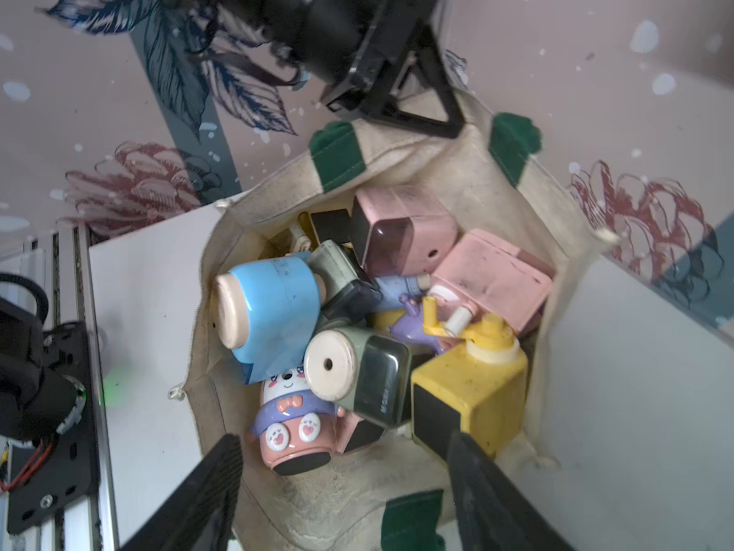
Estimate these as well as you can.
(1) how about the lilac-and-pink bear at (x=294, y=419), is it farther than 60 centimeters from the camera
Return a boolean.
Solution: False
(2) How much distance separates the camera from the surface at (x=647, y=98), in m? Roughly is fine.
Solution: 0.45
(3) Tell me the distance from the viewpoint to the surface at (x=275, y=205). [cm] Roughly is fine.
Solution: 22
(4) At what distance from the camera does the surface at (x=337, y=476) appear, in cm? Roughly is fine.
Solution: 28
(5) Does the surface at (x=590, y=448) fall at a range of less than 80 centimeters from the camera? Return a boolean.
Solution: True
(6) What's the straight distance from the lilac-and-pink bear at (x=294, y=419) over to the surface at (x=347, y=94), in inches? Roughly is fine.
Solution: 9
